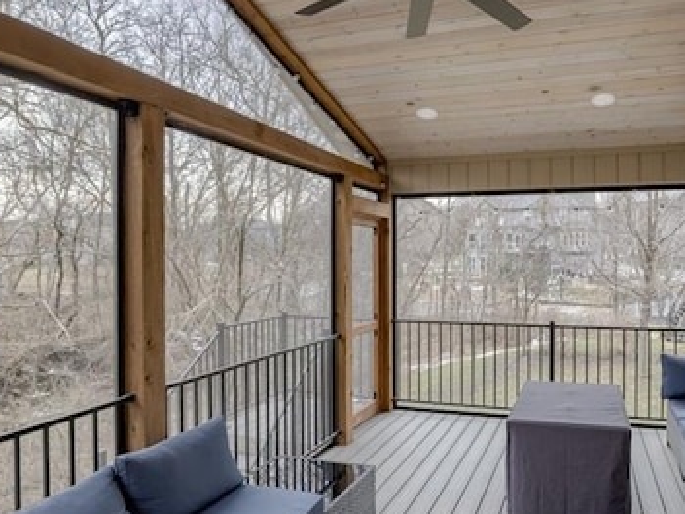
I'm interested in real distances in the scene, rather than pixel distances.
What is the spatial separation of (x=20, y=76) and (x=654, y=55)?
3.68 m

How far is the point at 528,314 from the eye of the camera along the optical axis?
22.2 ft

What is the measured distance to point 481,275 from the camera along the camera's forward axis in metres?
6.98

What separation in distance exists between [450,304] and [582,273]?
1.85 metres

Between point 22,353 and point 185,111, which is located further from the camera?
point 185,111

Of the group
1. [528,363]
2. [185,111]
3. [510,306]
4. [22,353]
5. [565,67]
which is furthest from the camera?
[510,306]

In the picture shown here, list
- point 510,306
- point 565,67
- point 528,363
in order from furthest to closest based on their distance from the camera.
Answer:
point 510,306 > point 528,363 > point 565,67

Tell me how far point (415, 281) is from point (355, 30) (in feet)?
13.0

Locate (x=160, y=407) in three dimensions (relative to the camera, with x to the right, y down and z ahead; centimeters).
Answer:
(-88, 76, 281)

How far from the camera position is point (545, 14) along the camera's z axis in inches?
126

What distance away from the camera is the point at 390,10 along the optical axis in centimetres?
348

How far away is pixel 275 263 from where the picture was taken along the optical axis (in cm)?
448

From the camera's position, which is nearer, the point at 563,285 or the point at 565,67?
the point at 565,67

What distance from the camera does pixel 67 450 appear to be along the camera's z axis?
2.69 m

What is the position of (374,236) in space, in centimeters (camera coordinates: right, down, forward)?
(38, -21, 554)

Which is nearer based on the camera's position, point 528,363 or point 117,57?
point 117,57

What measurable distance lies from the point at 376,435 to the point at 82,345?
113 inches

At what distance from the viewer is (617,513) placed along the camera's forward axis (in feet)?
8.90

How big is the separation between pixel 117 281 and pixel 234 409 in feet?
4.11

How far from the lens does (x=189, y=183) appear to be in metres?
3.59

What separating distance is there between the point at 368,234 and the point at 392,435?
2019mm

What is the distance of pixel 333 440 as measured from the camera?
15.2 feet

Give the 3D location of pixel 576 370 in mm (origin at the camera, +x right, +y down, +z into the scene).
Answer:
(2765, 1343, 5688)
